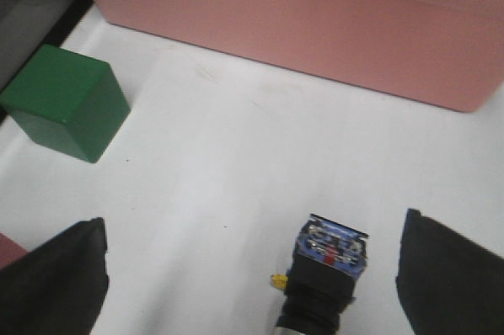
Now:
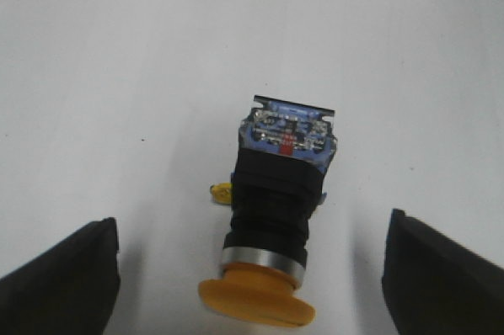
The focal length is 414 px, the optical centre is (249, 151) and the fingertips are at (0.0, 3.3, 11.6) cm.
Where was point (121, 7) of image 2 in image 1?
[221, 120]
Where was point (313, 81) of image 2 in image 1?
[357, 200]
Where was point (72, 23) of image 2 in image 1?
[185, 128]
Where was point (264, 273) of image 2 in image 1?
out of view
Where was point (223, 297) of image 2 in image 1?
out of view
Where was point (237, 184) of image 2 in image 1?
[291, 280]
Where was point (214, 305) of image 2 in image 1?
out of view
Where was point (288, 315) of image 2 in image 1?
out of view
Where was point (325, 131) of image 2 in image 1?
[360, 250]
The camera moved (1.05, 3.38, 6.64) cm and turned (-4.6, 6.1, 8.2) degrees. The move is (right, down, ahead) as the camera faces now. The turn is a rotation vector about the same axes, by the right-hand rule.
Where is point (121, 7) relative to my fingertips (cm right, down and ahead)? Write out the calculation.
Same point in image 1: (221, 120)
Lens distortion: small
Without the rotation = (221, 120) rotated by (4.6, -6.1, -8.2) degrees = (169, 93)
Shift in y = 93 - 7 = 86 px
Pixels from centre = 93 - 151 = -58 px
Depth = (focal length × move down - pixels from centre × move ahead) / shift = (414 × 3.38 - (-58) × 6.64) / 86 = (1399.32 - (-385.12)) / 86 = 1784.44 / 86 = 20.7 cm
Right of the camera = (x - centre x) × depth / focal length = (121 - 249) × 20.7 / 414 = -6.4 cm
Down from the camera = (y - centre y) × depth / focal length = (7 - 151) × 20.7 / 414 = -7.2 cm
From the fingertips = (right, down, depth) - fingertips = (-6.4, -7.2, 20.7) - (0.0, 3.3, 11.6) = (-6.4, -10.5, 9.1) cm
Between the fingers? no
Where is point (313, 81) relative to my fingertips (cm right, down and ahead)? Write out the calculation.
Same point in image 1: (357, 200)
Lens distortion: small
Without the rotation = (357, 200) rotated by (4.6, -6.1, -8.2) degrees = (314, 154)
Shift in y = 154 - 81 = 73 px
Pixels from centre = 154 - 151 = 3 px
Depth = (focal length × move down - pixels from centre × move ahead) / shift = (414 × 3.38 - 3 × 6.64) / 73 = (1399.32 - 19.92) / 73 = 1379.4 / 73 = 18.9 cm
Right of the camera = (x - centre x) × depth / focal length = (313 - 249) × 18.9 / 414 = 2.9 cm
Down from the camera = (y - centre y) × depth / focal length = (81 - 151) × 18.9 / 414 = -3.2 cm
From the fingertips = (right, down, depth) - fingertips = (2.9, -3.2, 18.9) - (0.0, 3.3, 11.6) = (2.9, -6.5, 7.3) cm
Between the fingers? no
